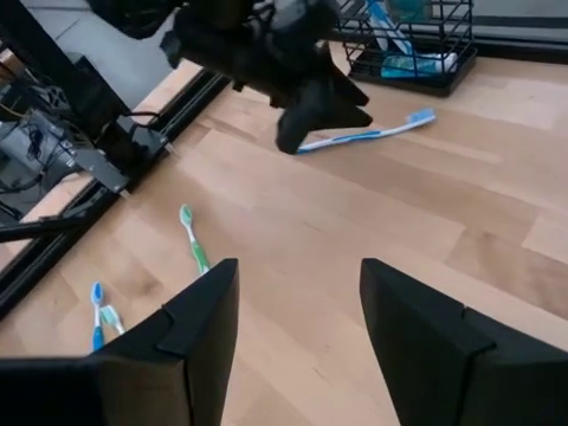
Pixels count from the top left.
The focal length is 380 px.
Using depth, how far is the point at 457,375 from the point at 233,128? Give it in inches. Around 23.2 inches, point to point.
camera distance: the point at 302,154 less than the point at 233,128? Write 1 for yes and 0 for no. 1
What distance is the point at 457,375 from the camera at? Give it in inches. Estimated at 2.5 inches.
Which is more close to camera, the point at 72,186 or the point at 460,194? The point at 460,194 is nearer the lens.
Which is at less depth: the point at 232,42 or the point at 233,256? The closer one is the point at 232,42.
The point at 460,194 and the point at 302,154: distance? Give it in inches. Looks like 8.2 inches.
